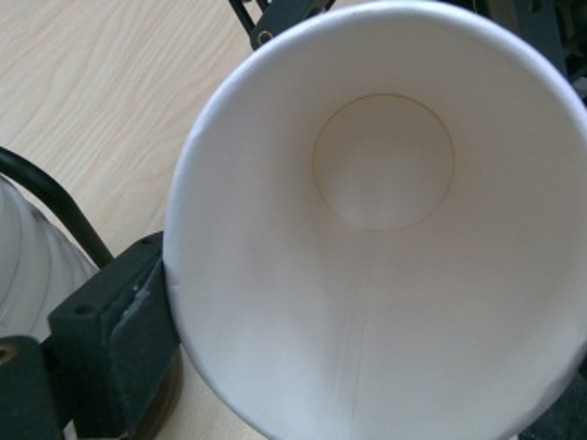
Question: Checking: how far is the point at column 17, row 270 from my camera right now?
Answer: I'd say 10.6 cm.

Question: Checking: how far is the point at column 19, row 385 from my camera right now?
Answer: I'd say 5.5 cm.

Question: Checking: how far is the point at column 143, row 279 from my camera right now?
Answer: I'd say 7.3 cm.

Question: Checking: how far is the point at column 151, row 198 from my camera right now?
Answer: I'd say 27.4 cm.

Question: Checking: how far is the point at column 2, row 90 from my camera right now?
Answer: I'd say 32.7 cm.

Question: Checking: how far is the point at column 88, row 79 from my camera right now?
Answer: I'd say 33.9 cm.

